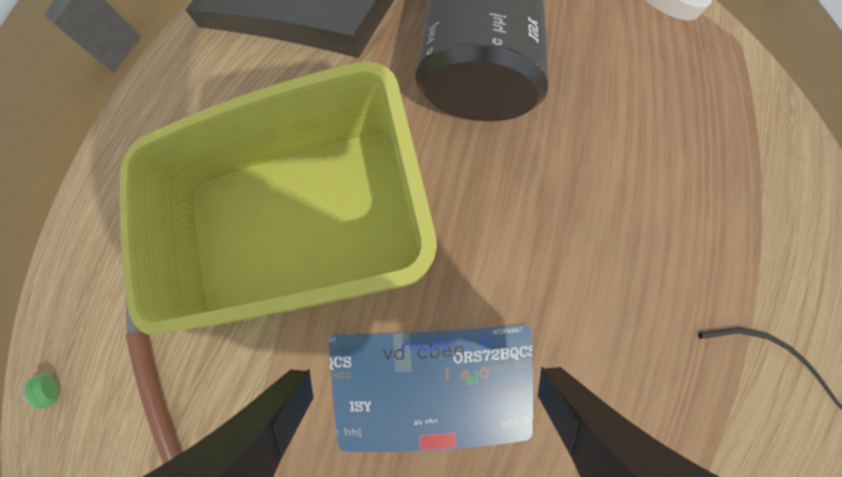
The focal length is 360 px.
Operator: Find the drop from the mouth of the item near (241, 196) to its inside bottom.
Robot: 5cm
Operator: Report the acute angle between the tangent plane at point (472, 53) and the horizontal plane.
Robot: 47°
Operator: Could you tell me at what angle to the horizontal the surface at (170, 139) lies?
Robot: 89°
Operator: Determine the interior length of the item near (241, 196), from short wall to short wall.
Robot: 10cm
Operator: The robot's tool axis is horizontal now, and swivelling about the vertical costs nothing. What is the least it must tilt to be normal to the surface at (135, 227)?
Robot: 0°
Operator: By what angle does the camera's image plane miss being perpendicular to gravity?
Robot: 8°
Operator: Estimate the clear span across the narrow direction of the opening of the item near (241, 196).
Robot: 6cm
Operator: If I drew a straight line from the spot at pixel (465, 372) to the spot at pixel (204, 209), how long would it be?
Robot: 14cm
